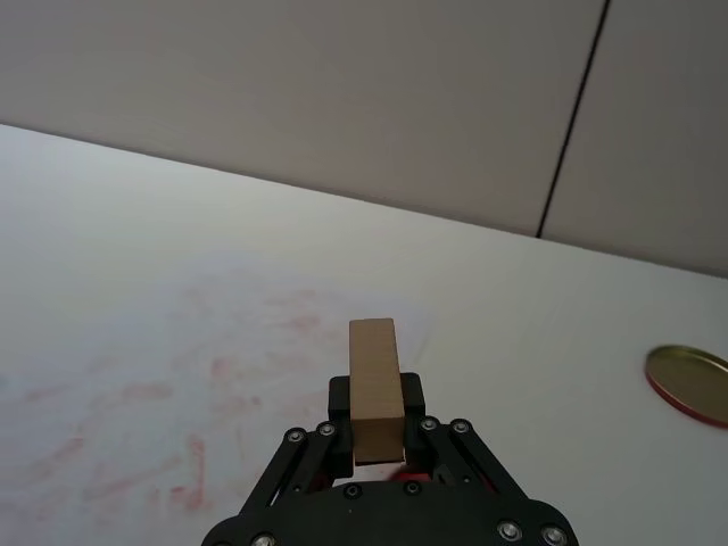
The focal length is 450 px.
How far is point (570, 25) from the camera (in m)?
0.344
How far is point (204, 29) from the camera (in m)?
0.450
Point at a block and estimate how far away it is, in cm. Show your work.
Pixel: (375, 381)
Endpoints: (372, 318), (380, 462)
Span in the image = √((380 − 372)² + (462 − 318)²) = 144 px
Actual span ≈ 5.4 cm
Distance = focal length × actual span / span in the image = 450 × 5.4 / 144 = 16.9 cm
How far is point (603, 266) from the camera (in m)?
0.399
